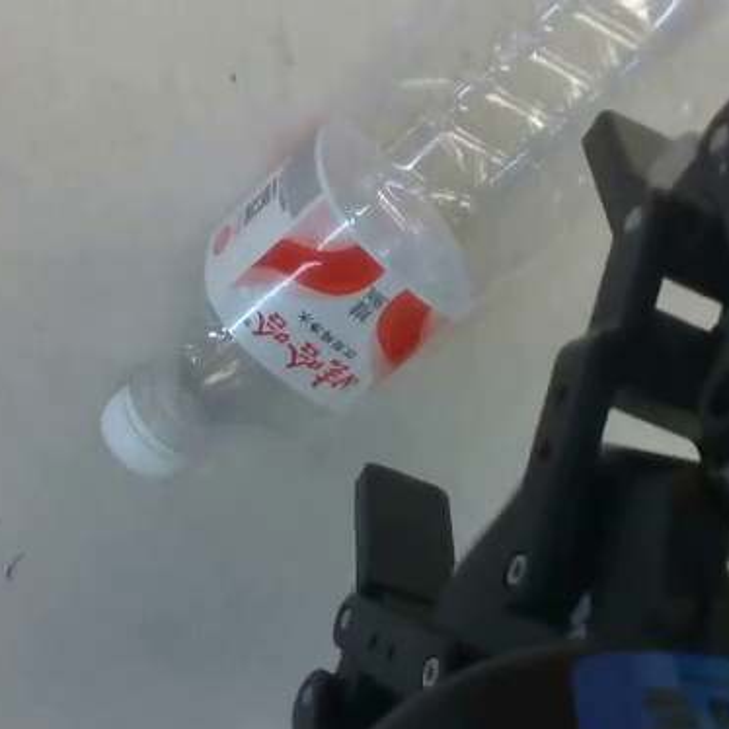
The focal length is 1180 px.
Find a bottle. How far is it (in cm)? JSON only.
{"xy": [381, 232], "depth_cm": 30.7}
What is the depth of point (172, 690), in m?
0.52
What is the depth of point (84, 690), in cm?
52.1
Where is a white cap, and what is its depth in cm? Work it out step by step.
Position in the image: (133, 443)
Opposite edges: (109, 404), (165, 477)
Apparent size = √((165 - 109)² + (477 - 404)²) = 92 px
Actual size ≈ 2.9 cm
Distance from the camera = focal length · actual size / apparent size = 1180 · 2.9 / 92 = 37.2 cm
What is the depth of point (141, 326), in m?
0.40
